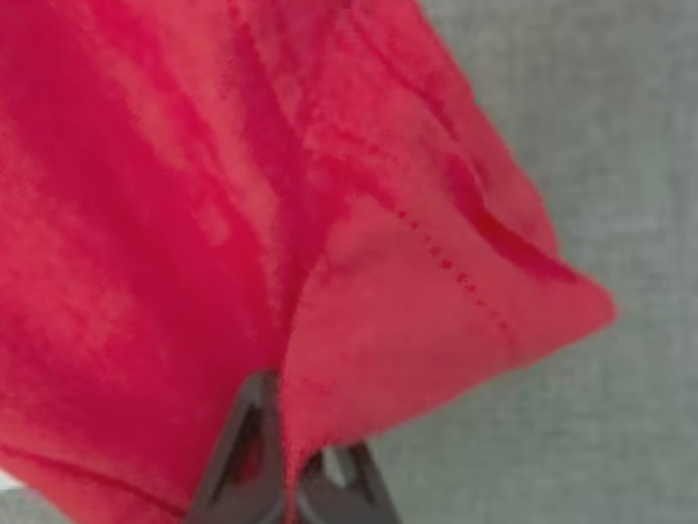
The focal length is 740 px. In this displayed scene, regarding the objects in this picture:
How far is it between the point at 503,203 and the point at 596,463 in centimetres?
4.7

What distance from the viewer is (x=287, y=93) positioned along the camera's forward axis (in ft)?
0.37

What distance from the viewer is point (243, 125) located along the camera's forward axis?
0.11 m

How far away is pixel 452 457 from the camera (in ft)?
0.41

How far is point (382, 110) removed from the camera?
0.370ft

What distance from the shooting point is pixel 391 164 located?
4.44 inches

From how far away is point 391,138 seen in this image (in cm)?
11.3

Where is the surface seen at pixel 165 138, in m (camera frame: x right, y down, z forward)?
(-0.027, -0.018, 0.110)

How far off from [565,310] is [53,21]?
0.285 feet

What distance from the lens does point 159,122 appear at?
110 millimetres

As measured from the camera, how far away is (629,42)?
118 millimetres

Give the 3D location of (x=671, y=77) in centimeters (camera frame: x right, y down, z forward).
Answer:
(4.8, -2.7, 11.8)

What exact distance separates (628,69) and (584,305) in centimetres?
3.6

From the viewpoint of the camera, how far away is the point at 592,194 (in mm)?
119

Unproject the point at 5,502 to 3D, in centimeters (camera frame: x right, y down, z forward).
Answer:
(-6.5, 4.5, 12.9)
